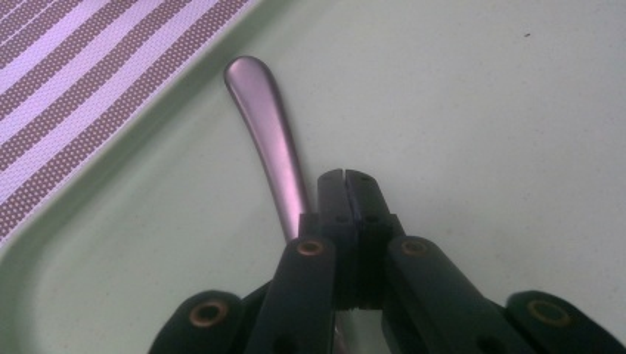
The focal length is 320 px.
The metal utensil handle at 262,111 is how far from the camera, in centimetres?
Estimated at 12.3 centimetres.
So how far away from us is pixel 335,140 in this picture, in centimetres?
Maybe 12.3 centimetres.
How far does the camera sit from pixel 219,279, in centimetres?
11.2 centimetres.
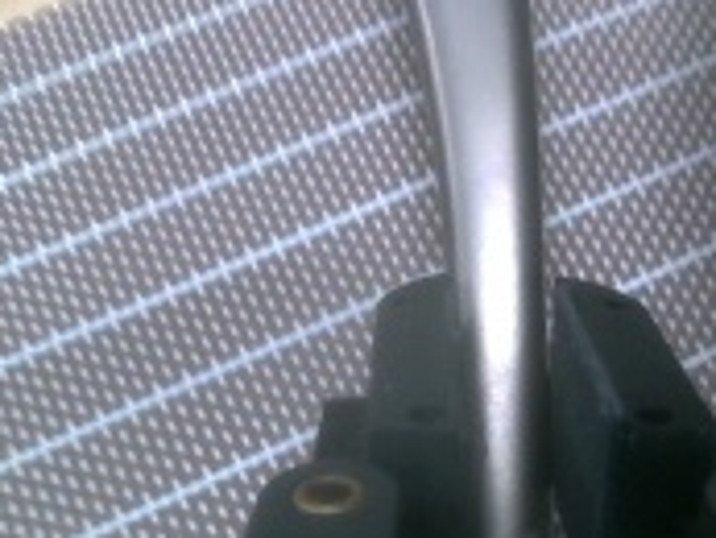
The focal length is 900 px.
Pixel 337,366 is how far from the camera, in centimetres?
Estimated at 11.7 centimetres.
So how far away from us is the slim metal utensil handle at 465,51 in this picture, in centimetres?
Maybe 10.6 centimetres.
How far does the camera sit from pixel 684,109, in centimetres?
12.8 centimetres.
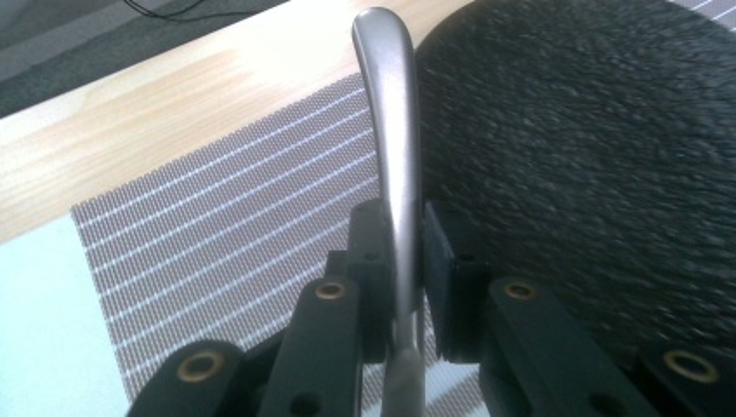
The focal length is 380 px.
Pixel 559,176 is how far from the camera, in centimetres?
Estimated at 18.1 centimetres.
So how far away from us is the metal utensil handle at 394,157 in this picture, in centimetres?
Maybe 9.8 centimetres.
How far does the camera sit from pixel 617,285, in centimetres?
15.9 centimetres.
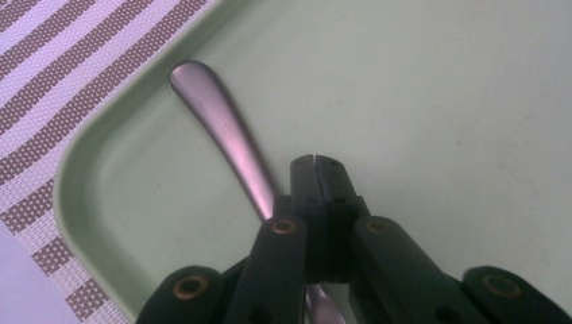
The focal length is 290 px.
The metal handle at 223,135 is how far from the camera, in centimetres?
Estimated at 11.9 centimetres.
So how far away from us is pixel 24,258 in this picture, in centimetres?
Maybe 11.7 centimetres.
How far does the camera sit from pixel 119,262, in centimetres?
11.0 centimetres.
